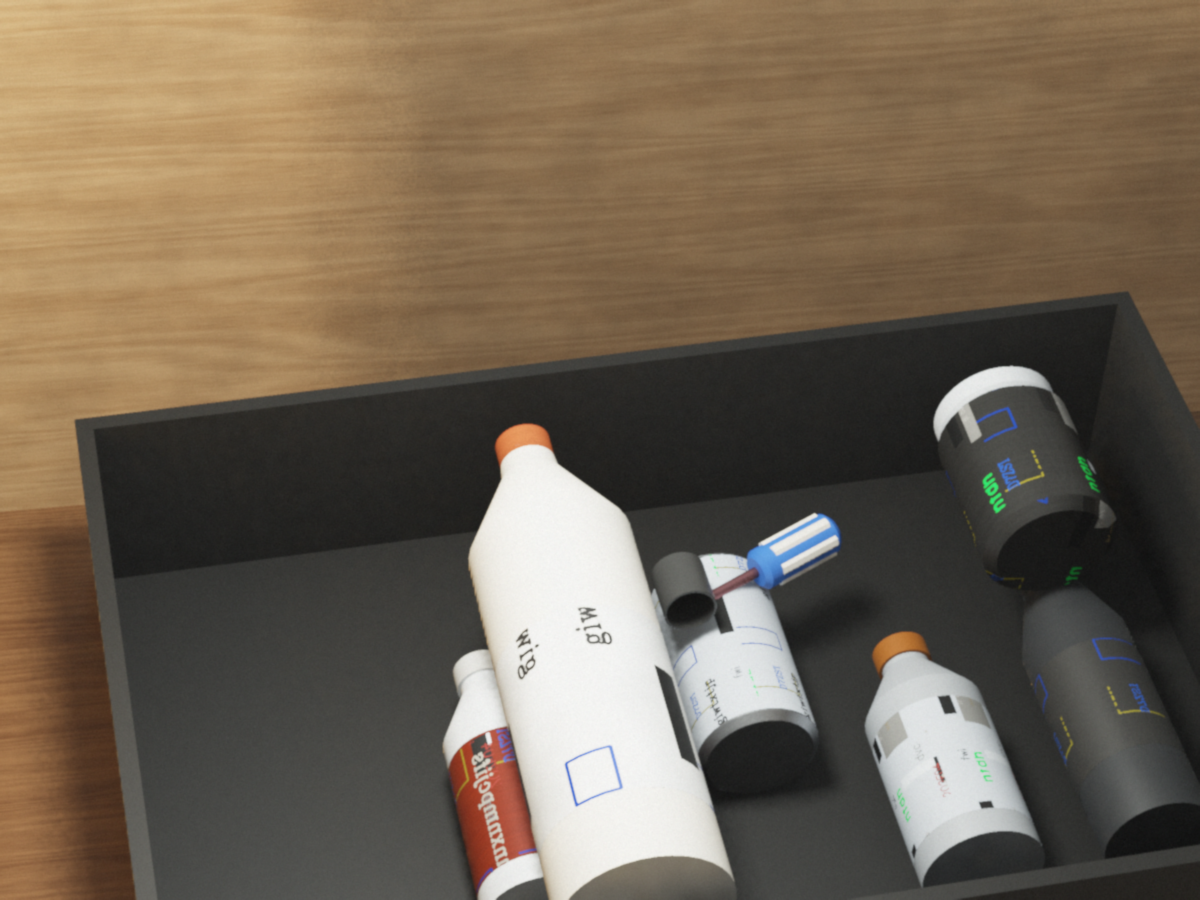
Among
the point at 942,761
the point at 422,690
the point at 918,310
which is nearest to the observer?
the point at 942,761

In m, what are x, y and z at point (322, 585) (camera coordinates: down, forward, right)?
(0.077, 1.700, -0.157)

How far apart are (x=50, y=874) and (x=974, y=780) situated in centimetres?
47.7

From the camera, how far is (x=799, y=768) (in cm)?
158.9

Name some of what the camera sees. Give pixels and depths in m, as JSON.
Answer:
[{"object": "can", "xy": [741, 688], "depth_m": 1.567}, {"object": "cap", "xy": [684, 591], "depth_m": 1.571}]

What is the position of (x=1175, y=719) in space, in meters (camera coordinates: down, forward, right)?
(0.148, 1.647, 0.315)

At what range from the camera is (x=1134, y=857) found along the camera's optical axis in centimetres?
142.8

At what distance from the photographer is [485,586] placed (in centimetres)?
154.7

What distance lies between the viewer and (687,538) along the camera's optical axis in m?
1.74

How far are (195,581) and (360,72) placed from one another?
1.388 feet

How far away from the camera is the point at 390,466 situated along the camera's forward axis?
66.30 inches

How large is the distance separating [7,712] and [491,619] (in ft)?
0.94

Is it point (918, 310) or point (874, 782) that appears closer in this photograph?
point (874, 782)

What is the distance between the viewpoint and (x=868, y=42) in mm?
2012

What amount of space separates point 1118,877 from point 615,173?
2.563ft

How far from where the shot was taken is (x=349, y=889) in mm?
1546

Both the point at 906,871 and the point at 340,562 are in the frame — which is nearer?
the point at 906,871

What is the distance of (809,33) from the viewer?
2.00 metres
